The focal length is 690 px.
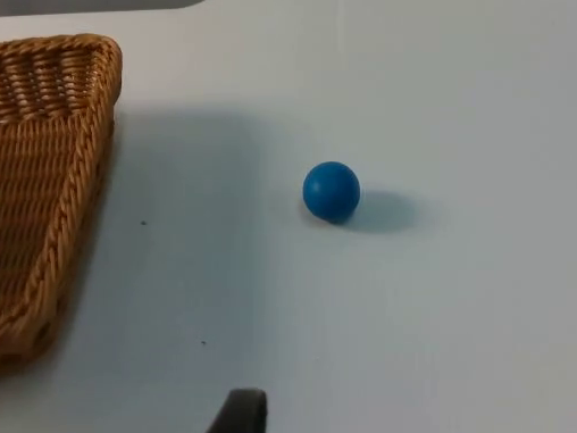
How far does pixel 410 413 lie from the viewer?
1.346 ft

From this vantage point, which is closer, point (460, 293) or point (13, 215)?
point (460, 293)

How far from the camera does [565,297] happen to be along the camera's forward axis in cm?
46.5

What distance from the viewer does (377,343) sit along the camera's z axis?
17.52 inches

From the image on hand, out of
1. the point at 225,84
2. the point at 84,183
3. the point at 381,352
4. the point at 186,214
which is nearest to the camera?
the point at 381,352

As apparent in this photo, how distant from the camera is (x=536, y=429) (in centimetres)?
40.1

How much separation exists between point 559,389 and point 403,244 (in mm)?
144

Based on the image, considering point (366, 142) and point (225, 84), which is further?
point (225, 84)

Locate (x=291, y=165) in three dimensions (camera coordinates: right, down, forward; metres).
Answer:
(0.002, -0.042, 0.565)

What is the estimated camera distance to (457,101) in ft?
2.009

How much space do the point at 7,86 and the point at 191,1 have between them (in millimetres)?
285

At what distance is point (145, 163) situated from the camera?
0.572 metres

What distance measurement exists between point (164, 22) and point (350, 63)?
0.654ft

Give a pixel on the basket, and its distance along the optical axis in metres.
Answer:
[10, 189], 0.544 metres

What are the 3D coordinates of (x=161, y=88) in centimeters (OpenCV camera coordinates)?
(-11.5, -11.7, 64.1)

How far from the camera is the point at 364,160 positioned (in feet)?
1.854

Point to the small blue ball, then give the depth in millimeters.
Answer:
(331,189), 490 millimeters

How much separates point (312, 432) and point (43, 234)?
247 millimetres

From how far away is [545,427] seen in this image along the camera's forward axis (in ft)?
1.316
